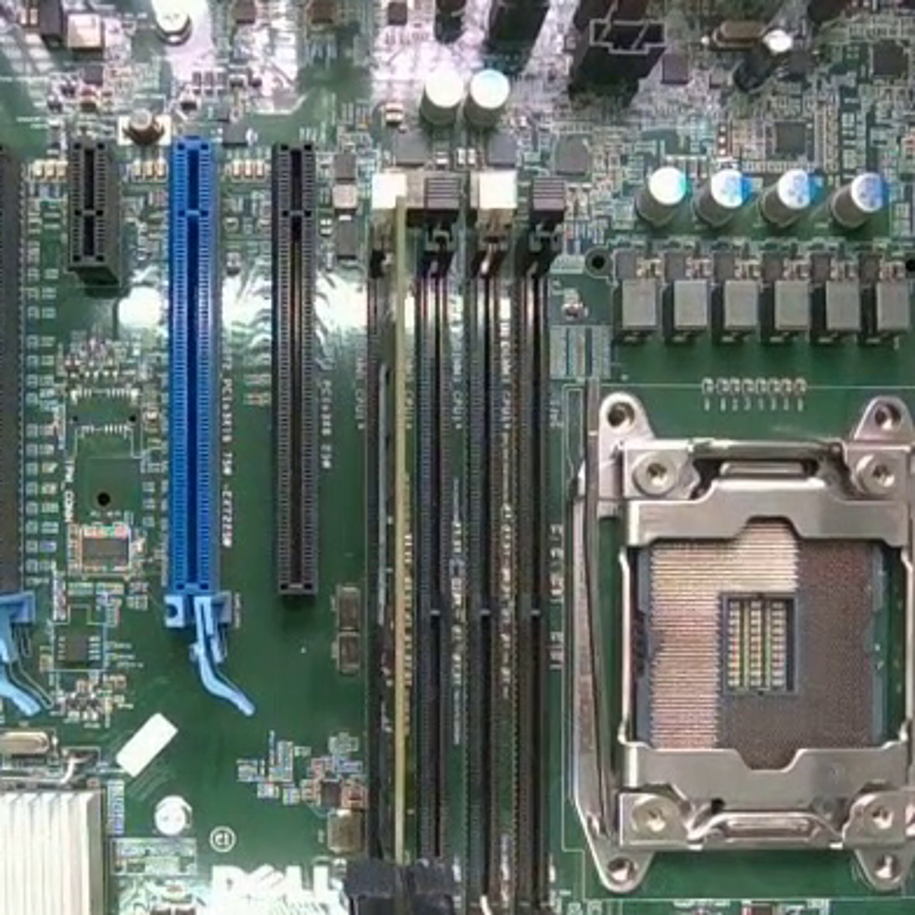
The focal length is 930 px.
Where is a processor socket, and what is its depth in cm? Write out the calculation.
Location: (768, 724)
Edge pixels: (760, 441), (760, 848)
Size in the image = 848 − 441 = 407 px
Actual size ≈ 8.4 cm
Depth = focal length × actual size / size in the image = 930 × 8.4 / 407 = 19.2 cm
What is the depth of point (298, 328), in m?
0.190
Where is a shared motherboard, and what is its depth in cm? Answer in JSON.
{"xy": [249, 445], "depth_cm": 19.2}
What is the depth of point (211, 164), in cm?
18.4
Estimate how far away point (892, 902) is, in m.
0.194
